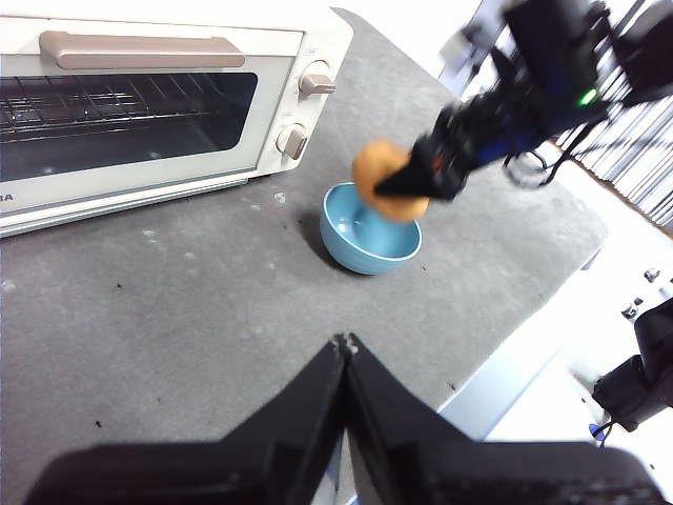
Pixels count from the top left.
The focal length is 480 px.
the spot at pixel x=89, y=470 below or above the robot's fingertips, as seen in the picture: below
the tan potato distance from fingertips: 38.9 cm
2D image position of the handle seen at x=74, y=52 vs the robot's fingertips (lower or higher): higher
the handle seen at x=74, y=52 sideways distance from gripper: 16.2 cm left
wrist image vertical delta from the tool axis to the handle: 8.3 cm up
